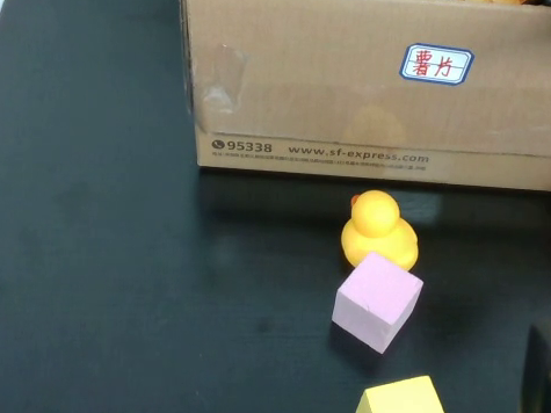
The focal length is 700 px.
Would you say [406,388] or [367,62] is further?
[367,62]

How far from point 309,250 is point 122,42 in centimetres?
25.6

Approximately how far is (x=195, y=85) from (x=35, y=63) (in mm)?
199

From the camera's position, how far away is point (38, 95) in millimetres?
544

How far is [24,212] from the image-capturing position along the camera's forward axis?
0.47 metres

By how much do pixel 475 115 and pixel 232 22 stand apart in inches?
6.44

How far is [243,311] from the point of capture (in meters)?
0.43

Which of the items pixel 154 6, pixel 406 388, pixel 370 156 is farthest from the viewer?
pixel 154 6

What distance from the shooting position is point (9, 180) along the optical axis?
0.49 metres

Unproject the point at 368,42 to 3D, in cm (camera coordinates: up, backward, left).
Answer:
(9.4, -39.5, -5.3)

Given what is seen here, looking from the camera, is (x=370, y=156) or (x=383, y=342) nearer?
(x=383, y=342)

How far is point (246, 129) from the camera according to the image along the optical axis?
0.46 metres

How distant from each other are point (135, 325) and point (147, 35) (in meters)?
0.28

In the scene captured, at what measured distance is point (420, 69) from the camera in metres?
0.41

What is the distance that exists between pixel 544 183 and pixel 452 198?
0.07 m

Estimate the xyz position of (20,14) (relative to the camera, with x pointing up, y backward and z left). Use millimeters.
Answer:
(163, -604, 215)

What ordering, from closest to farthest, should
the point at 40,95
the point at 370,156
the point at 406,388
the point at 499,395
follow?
the point at 406,388
the point at 499,395
the point at 370,156
the point at 40,95

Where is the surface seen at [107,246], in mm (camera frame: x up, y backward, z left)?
(-26, -457, 108)

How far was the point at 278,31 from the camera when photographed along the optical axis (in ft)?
1.29

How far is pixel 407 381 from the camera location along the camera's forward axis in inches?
14.37

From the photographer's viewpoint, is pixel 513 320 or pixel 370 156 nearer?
pixel 513 320

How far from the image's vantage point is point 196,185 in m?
0.49

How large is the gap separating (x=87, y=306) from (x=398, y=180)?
22.8 cm
